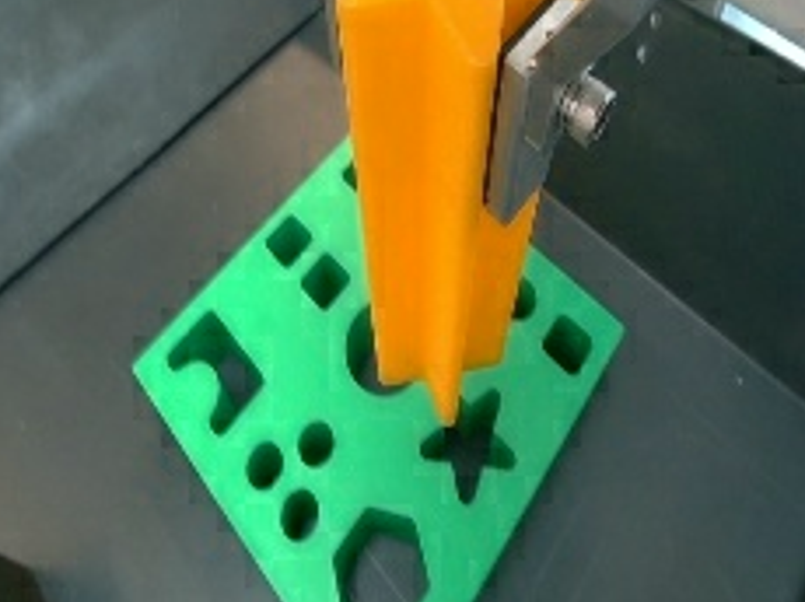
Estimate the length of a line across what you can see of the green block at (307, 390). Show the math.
Physical span ≈ 24.4 cm
Edges: (176, 316), (524, 512)
Span in the image = sqrt((524 - 176)^2 + (512 - 316)^2) = 399 px
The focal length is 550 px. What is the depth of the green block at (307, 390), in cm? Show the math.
Depth = focal length * physical span / span in the image = 550 * 24.4 / 399 = 33.6 cm
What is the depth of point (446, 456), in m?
0.360
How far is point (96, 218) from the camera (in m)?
0.478
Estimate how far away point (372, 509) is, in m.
0.315
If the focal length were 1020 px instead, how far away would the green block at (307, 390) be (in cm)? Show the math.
Depth = focal length * physical span / span in the image = 1020 * 24.4 / 399 = 62.4 cm
